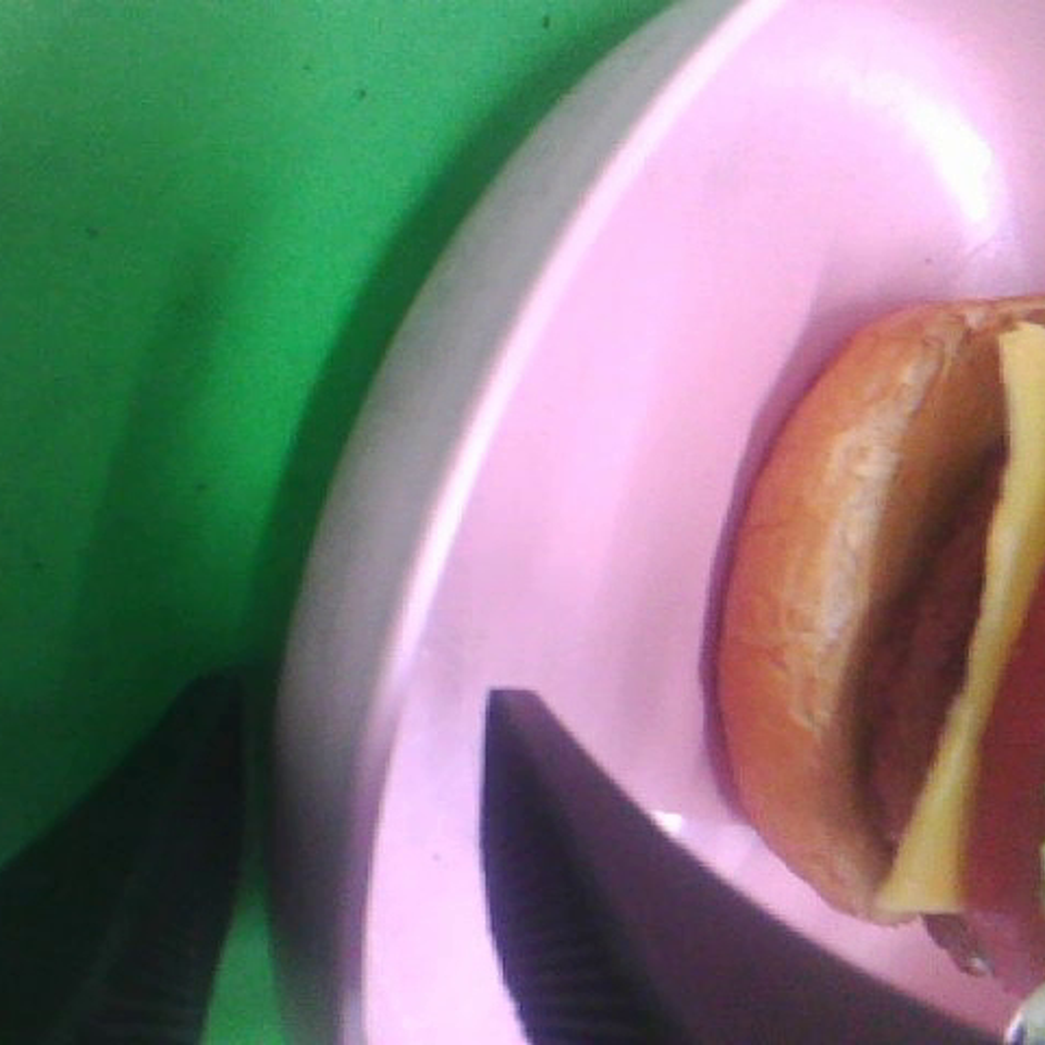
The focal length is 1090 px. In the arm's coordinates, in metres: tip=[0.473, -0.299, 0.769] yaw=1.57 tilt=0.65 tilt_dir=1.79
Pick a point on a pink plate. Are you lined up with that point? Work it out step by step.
Pink plate: at (586, 436)
Spot straight below the gripper: (370, 765)
Offset right in the picture ≈ 0.036 m
Offset up in the picture ≈ 0.033 m
Picture right, in the arm's axes = (cos(yaw), sin(yaw)) = (cos(1.57), sin(1.57)) = (0.001, 1.000)
Picture up, in the arm's axes = (-sin(yaw), cos(yaw)) = (-1.000, 0.001)
Move = offset right × picture right + offset up × picture up = 0.036 × (0.001, 1.000) + 0.033 × (-1.000, 0.001) = (-0.033, 0.036) m
Goal = tip + move = (0.473, -0.299) + (-0.033, 0.036) = (0.440, -0.263) m
Length of the move = √((-0.033)² + 0.036²) = 0.049 m
Lined up (within 0.02 m)? 0.049 ≥ 0.02, so no
